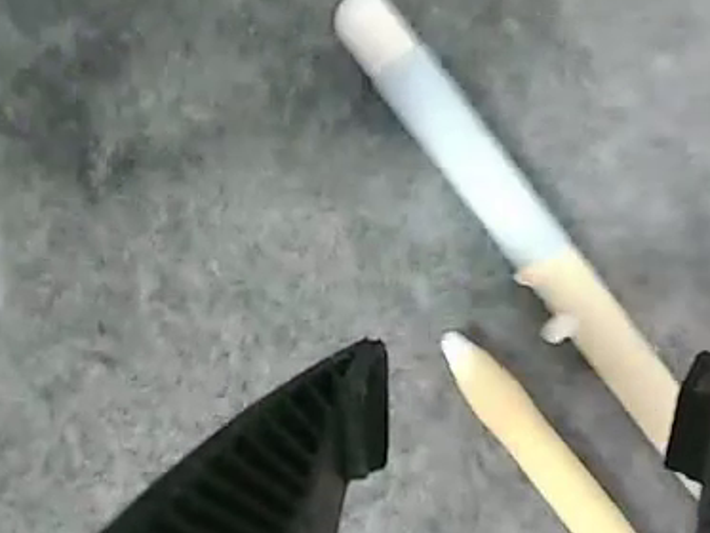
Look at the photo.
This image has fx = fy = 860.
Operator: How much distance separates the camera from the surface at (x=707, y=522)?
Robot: approximately 9.0 cm
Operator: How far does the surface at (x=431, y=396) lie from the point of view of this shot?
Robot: approximately 18.5 cm
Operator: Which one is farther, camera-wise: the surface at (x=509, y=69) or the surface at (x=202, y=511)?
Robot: the surface at (x=509, y=69)
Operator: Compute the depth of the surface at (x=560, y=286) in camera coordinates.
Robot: approximately 17.7 cm
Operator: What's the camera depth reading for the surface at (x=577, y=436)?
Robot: approximately 18.7 cm
